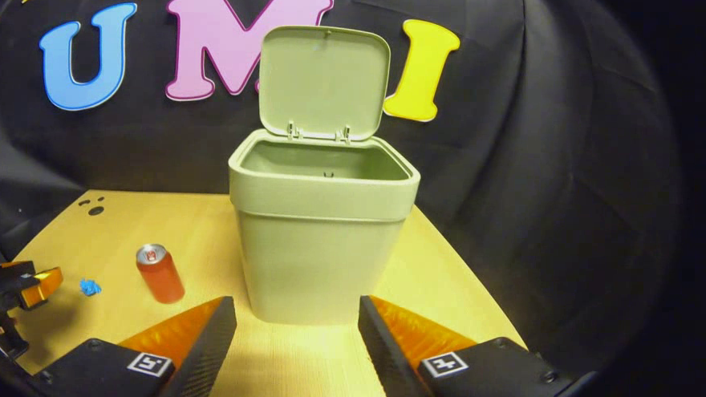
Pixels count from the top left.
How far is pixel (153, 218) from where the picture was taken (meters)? 0.498
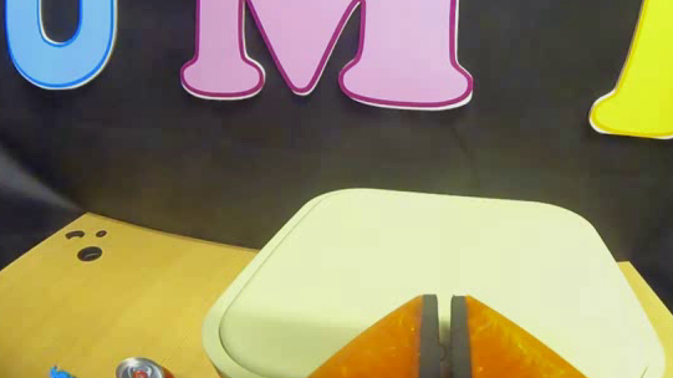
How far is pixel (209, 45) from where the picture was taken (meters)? 0.422
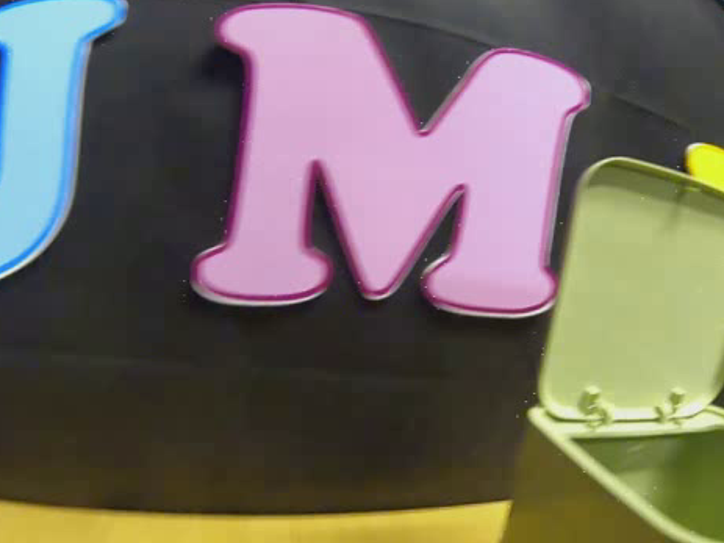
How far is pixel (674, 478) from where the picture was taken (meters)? 0.331
